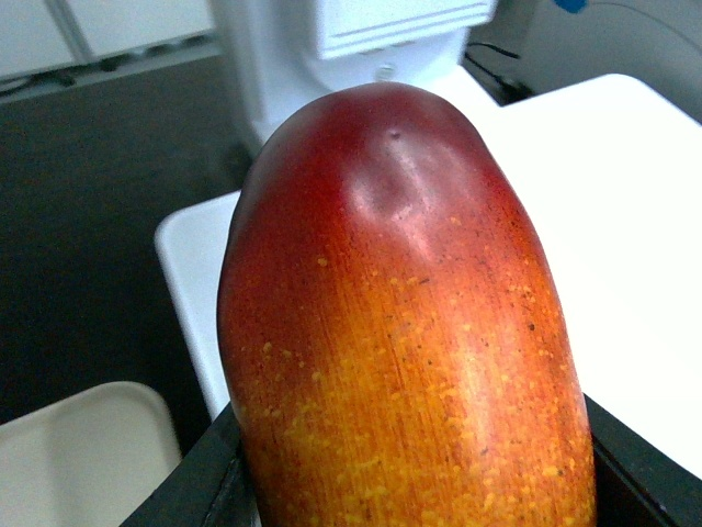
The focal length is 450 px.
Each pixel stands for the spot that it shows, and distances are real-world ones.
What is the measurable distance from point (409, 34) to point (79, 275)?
0.306 meters

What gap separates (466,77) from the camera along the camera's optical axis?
1.052 feet

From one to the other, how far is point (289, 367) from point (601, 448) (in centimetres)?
5.2

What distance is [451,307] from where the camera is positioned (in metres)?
0.062

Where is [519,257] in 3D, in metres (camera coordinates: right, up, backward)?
(0.024, 0.003, -0.068)

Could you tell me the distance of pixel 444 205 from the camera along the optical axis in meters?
0.068

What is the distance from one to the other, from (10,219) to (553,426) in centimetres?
47.5

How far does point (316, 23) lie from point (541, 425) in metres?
0.262

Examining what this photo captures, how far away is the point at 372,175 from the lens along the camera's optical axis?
6.9cm

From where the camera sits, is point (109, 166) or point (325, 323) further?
point (109, 166)

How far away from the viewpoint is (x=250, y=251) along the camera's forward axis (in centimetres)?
7.2

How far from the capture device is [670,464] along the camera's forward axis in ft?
0.221

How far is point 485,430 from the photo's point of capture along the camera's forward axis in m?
0.060

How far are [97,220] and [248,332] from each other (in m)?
0.375

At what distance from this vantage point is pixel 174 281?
0.830 feet

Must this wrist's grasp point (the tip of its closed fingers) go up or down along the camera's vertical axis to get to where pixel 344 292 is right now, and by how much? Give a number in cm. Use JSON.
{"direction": "up", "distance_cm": 2.0}

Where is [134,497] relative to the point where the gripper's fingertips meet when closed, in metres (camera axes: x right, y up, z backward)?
(-0.122, -0.089, -0.119)

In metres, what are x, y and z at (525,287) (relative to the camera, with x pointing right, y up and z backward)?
(0.025, -0.002, -0.067)

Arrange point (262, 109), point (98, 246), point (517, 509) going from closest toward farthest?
point (517, 509)
point (262, 109)
point (98, 246)

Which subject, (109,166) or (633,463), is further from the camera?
(109,166)

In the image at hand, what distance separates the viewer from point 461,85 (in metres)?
0.315

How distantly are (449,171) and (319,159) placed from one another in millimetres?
21

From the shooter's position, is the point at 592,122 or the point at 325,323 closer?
the point at 325,323

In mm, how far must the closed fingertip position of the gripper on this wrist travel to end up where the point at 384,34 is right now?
259

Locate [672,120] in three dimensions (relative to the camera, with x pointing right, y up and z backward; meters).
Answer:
(0.238, 0.118, -0.336)

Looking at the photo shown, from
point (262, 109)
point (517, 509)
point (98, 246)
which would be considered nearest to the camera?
point (517, 509)

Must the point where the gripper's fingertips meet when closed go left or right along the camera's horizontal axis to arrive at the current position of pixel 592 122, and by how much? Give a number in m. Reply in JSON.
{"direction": "right", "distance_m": 0.167}
